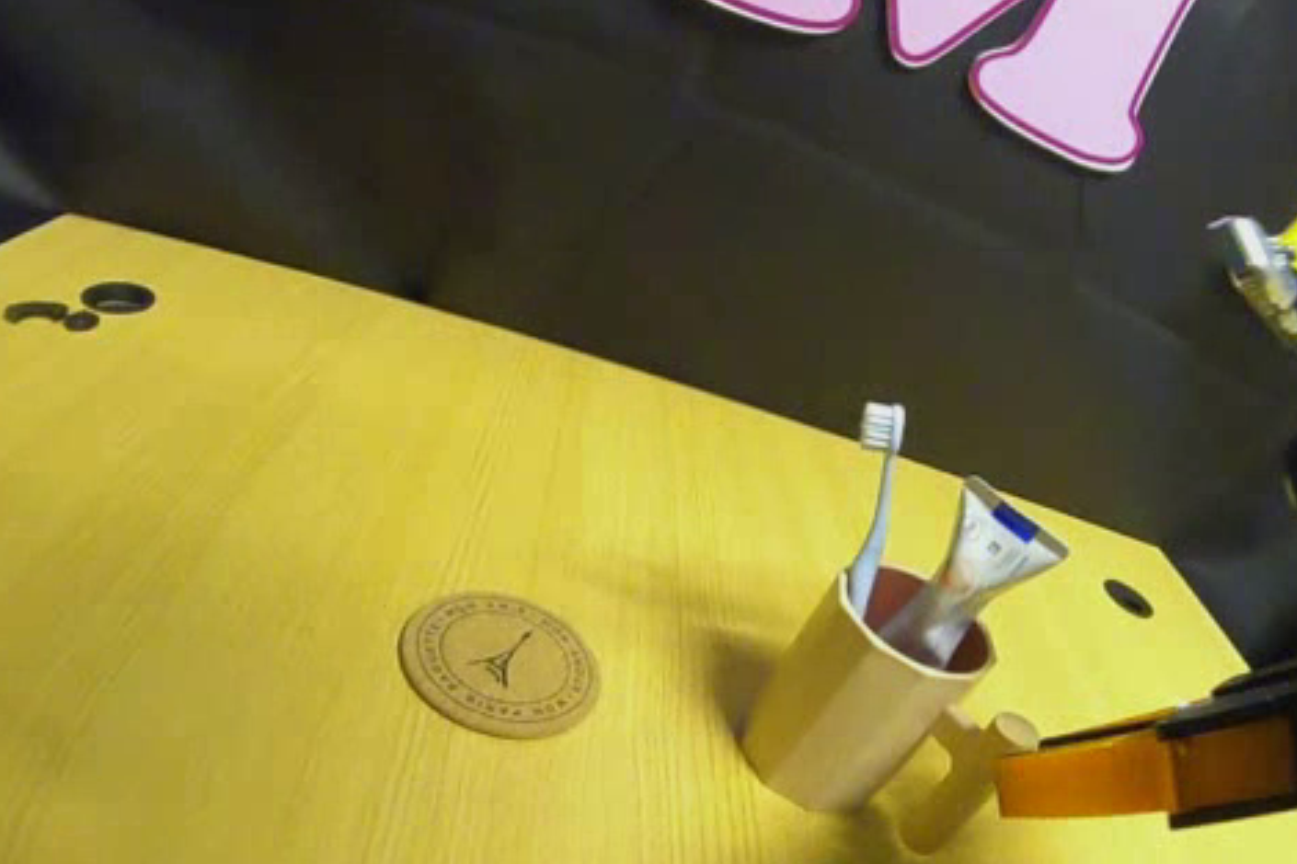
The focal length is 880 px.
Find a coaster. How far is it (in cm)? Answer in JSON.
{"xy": [498, 663], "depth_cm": 37.1}
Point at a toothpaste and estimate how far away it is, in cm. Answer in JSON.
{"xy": [1000, 553], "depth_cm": 28.5}
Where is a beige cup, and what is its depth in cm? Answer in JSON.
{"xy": [854, 705], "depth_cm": 33.0}
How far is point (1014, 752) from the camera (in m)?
0.29
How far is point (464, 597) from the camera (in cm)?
40.3
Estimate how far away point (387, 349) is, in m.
0.59
